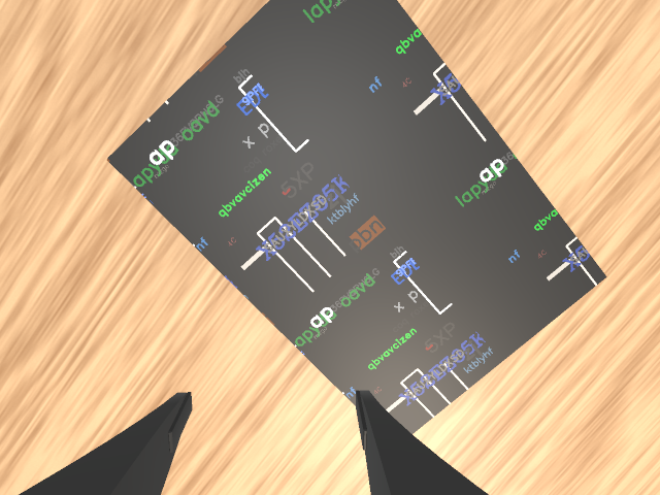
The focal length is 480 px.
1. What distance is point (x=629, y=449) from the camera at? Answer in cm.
Roughly 26.0 centimetres.
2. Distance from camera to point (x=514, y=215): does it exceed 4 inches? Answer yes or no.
Yes.
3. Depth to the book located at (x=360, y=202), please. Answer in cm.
Roughly 20.4 centimetres.
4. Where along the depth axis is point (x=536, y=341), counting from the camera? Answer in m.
Roughly 0.239 metres.
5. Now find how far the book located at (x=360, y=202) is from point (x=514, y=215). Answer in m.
Roughly 0.069 metres.
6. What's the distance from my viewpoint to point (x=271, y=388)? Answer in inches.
Roughly 9.1 inches.
